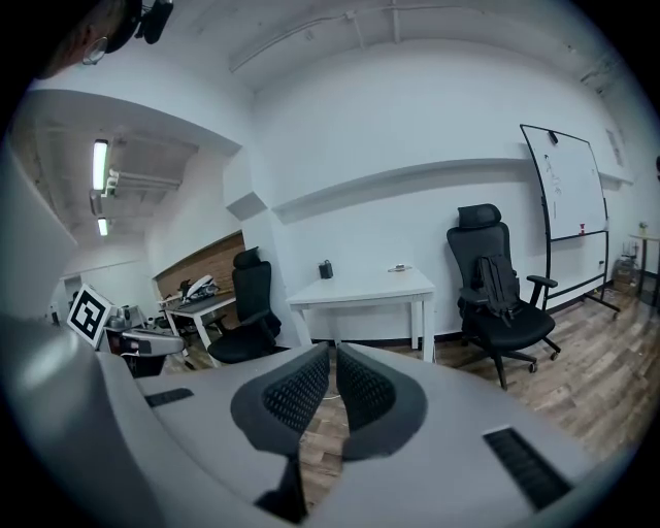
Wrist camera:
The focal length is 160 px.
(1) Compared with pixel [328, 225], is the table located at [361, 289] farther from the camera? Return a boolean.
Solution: false
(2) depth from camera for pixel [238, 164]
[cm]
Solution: ~129.9 centimetres
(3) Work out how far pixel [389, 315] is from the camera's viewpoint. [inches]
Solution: ~55.0 inches
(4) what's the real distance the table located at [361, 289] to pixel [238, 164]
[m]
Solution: ~1.665 metres
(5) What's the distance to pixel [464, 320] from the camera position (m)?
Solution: ~0.815 metres
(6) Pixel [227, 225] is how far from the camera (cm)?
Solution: ~179.5 centimetres
